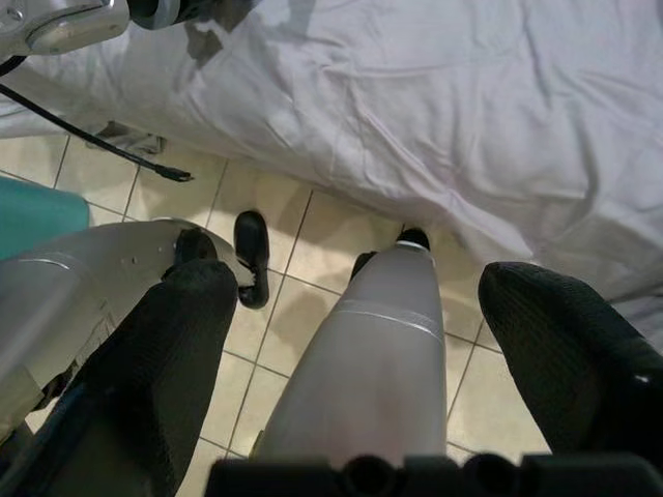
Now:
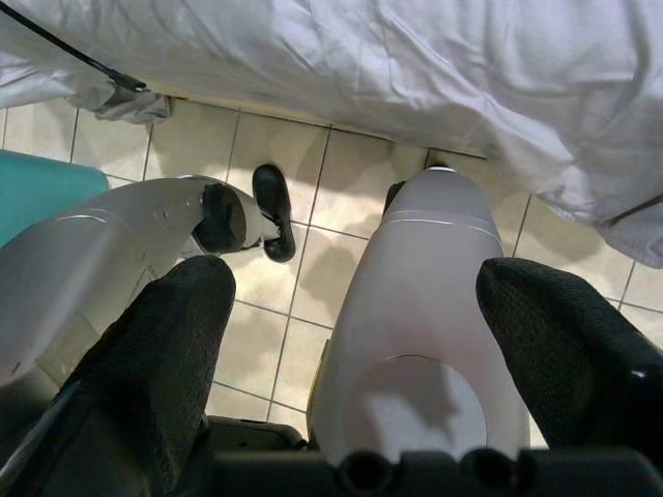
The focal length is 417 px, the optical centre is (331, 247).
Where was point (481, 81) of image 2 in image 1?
[447, 178]
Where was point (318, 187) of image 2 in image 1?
[297, 239]
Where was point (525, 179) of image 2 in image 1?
hidden
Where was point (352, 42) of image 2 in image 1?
[330, 132]
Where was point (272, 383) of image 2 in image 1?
[231, 432]
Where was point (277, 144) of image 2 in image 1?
[261, 192]
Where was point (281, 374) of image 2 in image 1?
[241, 423]
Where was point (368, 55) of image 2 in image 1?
[344, 144]
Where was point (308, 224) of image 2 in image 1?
[284, 273]
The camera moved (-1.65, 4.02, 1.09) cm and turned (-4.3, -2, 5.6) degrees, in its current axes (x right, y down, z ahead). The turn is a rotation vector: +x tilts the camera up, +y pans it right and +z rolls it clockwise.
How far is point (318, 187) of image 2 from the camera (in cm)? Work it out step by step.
Same point in image 1: (297, 239)
Lens distortion: small
Without the rotation = (297, 239) rotated by (4.3, 2, -5.6) degrees = (309, 210)
Shift in y = 210 - 187 = 23 px
Pixels from centre = 210 - 247 = -37 px
Depth = (focal length × move down - pixels from centre × move ahead) / shift = (417 × 4.02 - (-37) × 1.09) / 23 = (1676.34 - (-40.33)) / 23 = 1716.67 / 23 = 74.6 cm
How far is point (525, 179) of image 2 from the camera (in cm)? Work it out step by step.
Same point in image 1: hidden, so can't triangulate
Depth ≈ 41.7 cm
